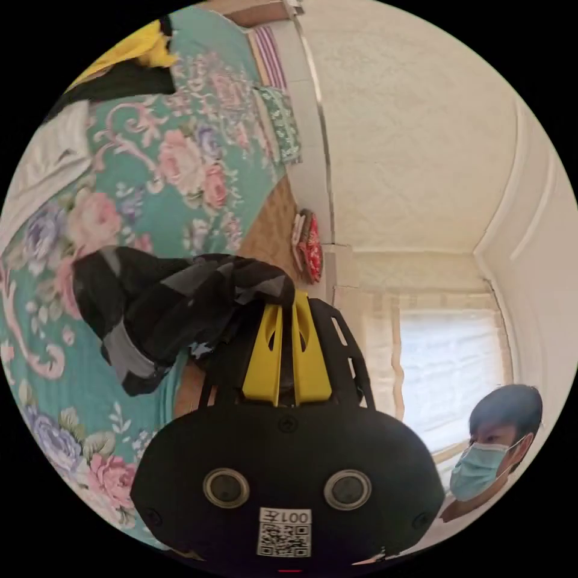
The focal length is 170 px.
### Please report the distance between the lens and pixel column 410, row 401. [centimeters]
Depth: 104.8 cm.

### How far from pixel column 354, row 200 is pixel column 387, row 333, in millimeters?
That's roughly 1310 mm.

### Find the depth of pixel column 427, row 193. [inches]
About 46.1 in.

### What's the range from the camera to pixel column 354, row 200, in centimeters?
That's 145.1 cm.

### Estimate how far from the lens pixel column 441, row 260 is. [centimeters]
166.6 cm.

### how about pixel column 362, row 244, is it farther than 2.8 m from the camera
Nope

